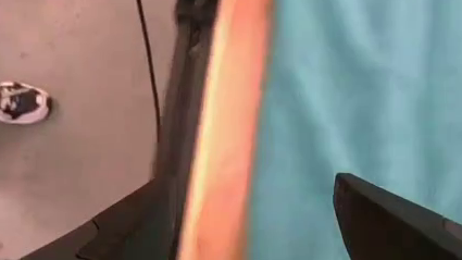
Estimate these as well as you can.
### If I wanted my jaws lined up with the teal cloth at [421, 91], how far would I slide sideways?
0.098 m to the right

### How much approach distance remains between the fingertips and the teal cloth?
about 0.096 m

